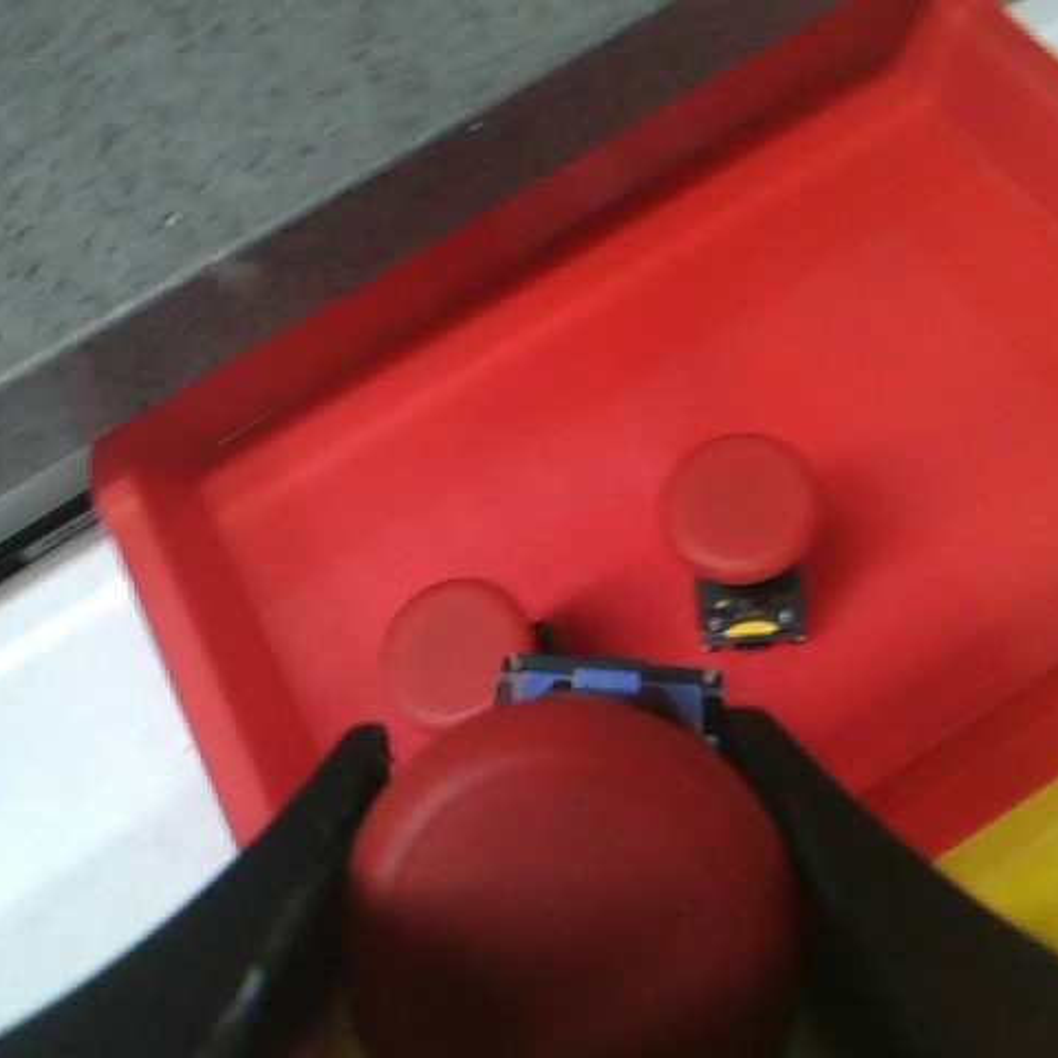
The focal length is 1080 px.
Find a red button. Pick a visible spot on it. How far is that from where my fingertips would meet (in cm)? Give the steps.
Where the fingertips would meet: at (574, 801), depth: about 11.7 cm
Red button: at (569, 876), depth: about 8.0 cm
Ahead = object depth - fingertip depth = 8.0 - 11.7 = -3.7 cm
Right of the fingertips: about -0.1 cm
Down from the fingertips: about -0.4 cm
Total distance = sqrt(ahead^2 + right^2 + down^2) = sqrt((-3.7)^2 + (-0.1)^2 + (-0.4)^2) = 3.7 cm
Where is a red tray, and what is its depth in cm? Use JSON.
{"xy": [937, 276], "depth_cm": 35.6}
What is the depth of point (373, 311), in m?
0.36
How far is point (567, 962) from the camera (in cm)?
7.9
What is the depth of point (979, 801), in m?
0.27
